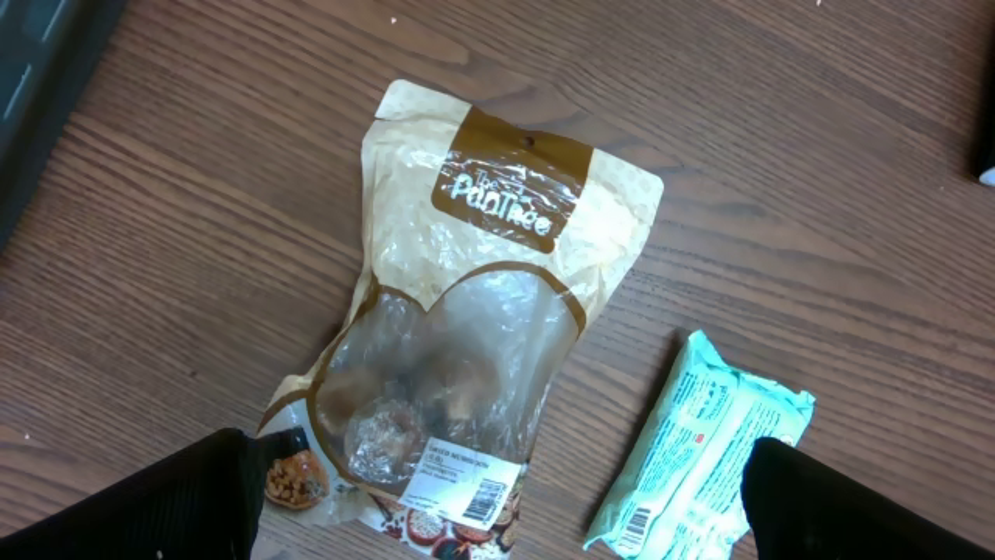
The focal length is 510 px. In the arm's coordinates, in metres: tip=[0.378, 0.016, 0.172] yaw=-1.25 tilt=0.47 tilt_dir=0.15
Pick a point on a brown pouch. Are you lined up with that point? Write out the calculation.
Brown pouch: at (465, 296)
Where the gripper would land: (470, 354)
Gap right in the picture ≈ -0.003 m
Gap up in the picture ≈ 0.027 m
Picture right, in the arm's axes = (cos(yaw), sin(yaw)) = (cos(-1.25), sin(-1.25)) = (0.315, -0.949)
Picture up, in the arm's axes = (-sin(yaw), cos(yaw)) = (0.949, 0.315)
Move = gap right * picture right + gap up * picture up = -0.003 * (0.315, -0.949) + 0.027 * (0.949, 0.315) = (0.025, 0.011) m
Goal = tip + move = (0.378, 0.016) + (0.025, 0.011) = (0.403, 0.027) m
Distance to move = sqrt(0.025^2 + 0.011^2) = 0.027 m
Lined up (within 0.02 m)? 0.027 >= 0.02, so no
